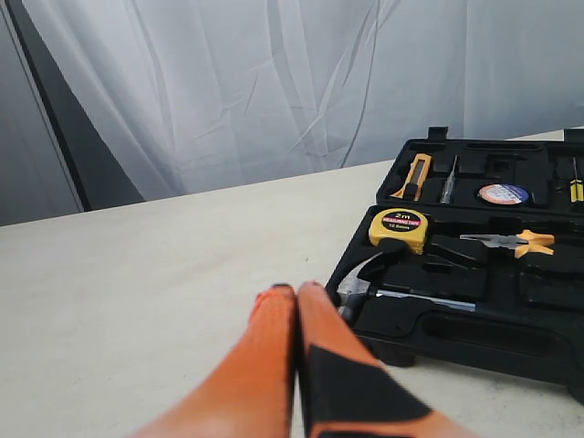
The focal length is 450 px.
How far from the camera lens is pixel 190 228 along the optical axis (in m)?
0.599

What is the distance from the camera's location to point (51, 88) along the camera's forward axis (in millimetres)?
710

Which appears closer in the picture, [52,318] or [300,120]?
[52,318]

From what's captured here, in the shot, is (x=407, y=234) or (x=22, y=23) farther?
(x=22, y=23)

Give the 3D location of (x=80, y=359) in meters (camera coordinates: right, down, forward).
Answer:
(-0.193, 0.149, 0.418)

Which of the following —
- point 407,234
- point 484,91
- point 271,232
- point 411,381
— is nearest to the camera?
point 411,381

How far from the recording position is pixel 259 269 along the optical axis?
499 millimetres

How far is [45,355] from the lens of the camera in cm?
42.9

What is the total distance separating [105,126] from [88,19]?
16.4 cm

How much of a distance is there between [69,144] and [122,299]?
1.326 feet

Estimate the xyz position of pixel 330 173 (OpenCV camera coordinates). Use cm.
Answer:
(6.2, -3.8, 68.3)

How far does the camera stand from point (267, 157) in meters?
0.748

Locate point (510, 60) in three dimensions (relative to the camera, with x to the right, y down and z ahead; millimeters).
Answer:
(329, -206, 678)

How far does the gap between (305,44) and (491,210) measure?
0.353 meters

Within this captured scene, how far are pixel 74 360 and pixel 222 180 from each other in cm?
40.1

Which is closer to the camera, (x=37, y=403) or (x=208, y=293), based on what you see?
(x=37, y=403)

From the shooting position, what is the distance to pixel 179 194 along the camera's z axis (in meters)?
0.779

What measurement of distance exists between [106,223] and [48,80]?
25.1cm

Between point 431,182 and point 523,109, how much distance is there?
0.318 metres

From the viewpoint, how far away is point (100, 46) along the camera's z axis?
63.1 cm

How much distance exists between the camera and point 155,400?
1.223 ft

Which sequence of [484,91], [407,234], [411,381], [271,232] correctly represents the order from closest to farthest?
[411,381] → [407,234] → [271,232] → [484,91]

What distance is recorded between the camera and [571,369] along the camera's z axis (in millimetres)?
306
